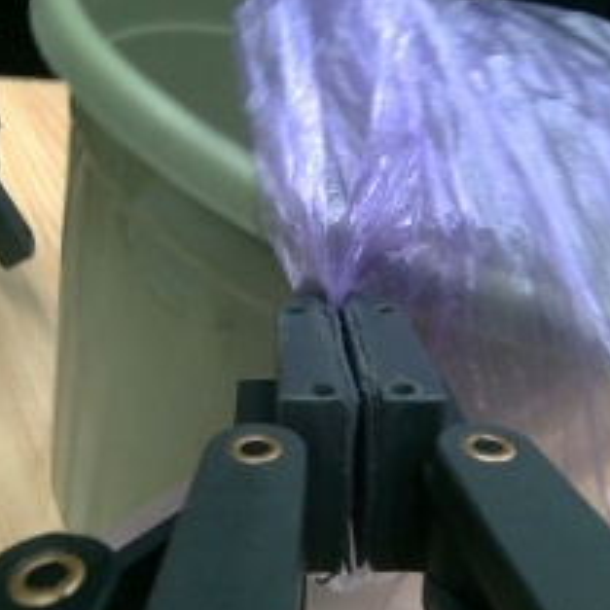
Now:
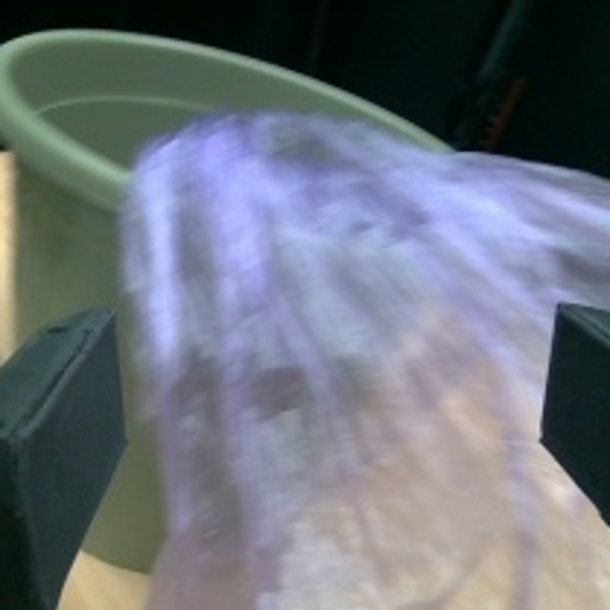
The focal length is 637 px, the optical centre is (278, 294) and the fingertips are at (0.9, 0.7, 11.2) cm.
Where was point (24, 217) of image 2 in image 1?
[79, 175]
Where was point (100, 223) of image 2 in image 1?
[173, 205]
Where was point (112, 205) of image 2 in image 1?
[195, 190]
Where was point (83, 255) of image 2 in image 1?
[150, 246]
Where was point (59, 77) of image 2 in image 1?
out of view
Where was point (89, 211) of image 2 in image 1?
[161, 188]
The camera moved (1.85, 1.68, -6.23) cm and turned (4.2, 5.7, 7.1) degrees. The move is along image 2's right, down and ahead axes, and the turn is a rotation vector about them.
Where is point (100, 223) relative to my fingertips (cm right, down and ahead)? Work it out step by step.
Match in image 1: (173, 205)
Lens distortion: small
Corrected for the turn = (173, 205) rotated by (-4.2, -5.7, -7.1) degrees = (100, 268)
Disparity in y = 268 − 223 = 45 px
Pixels from centre = 268 − 294 = -26 px
Depth = (focal length × move down − pixels from centre × move ahead) ÷ disparity = (637 × 1.68 − (-26) × (-6.23)) ÷ 45 = (1070.16 − 161.98) ÷ 45 = 908.18 ÷ 45 = 20.2 cm
Right of the camera = (x − centre x) × depth ÷ focal length = (100 − 278) × 20.2 ÷ 637 = -5.6 cm
Down from the camera = (y − centre y) × depth ÷ focal length = (223 − 294) × 20.2 ÷ 637 = -2.3 cm
Offset = (right, down, depth) − fingertips = (-5.6, -2.3, 20.2) − (0.9, 0.7, 11.2) = (-6.5, -3.0, 9.0) cm
Is that point where the fingertips would close? no
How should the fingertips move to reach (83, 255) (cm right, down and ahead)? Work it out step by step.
Match in image 1: (150, 246)
Lens distortion: small
Corrected for the turn = (150, 246) rotated by (-4.2, -5.7, -7.1) degrees = (81, 313)
Disparity in y = 313 − 255 = 58 px
Pixels from centre = 313 − 294 = 19 px
Depth = (focal length × move down − pixels from centre × move ahead) ÷ disparity = (637 × 1.68 − 19 × (-6.23)) ÷ 58 = (1070.16 − (-118.37)) ÷ 58 = 1188.53 ÷ 58 = 20.5 cm
Right of the camera = (x − centre x) × depth ÷ focal length = (83 − 278) × 20.5 ÷ 637 = -6.3 cm
Down from the camera = (y − centre y) × depth ÷ focal length = (255 − 294) × 20.5 ÷ 637 = -1.3 cm
Offset = (right, down, depth) − fingertips = (-6.3, -1.3, 20.5) − (0.9, 0.7, 11.2) = (-7.2, -2.0, 9.3) cm
Is that point where the fingertips would close? no
